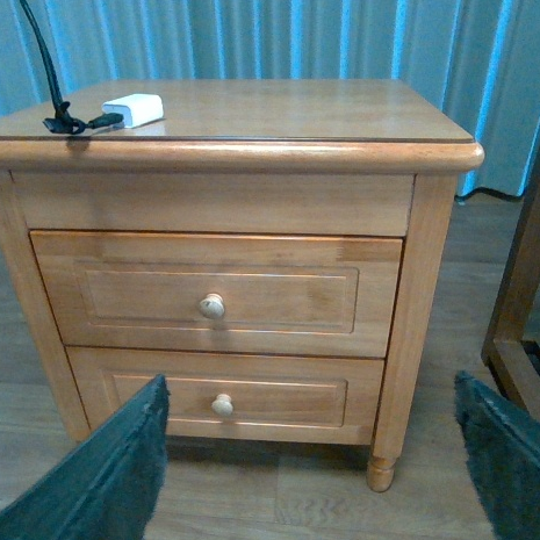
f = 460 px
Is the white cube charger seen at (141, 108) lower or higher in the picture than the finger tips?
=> higher
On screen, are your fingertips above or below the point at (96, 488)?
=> above
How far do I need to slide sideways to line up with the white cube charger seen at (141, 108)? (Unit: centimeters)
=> left by 13.0 centimeters
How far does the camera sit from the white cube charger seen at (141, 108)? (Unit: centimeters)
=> 44.1 centimeters
